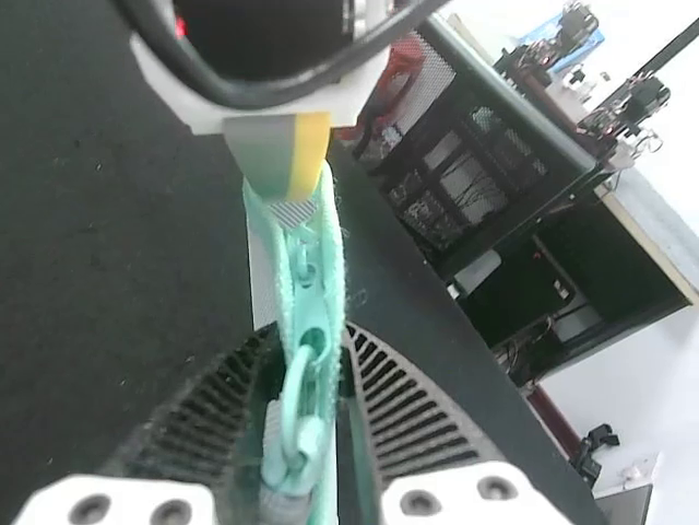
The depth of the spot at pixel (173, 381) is 317 millimeters.
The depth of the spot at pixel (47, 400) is 272 millimeters.
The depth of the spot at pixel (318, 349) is 113 millimeters.
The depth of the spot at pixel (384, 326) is 461 millimeters.
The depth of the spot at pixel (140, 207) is 381 millimeters.
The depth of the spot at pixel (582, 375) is 1740 millimeters.
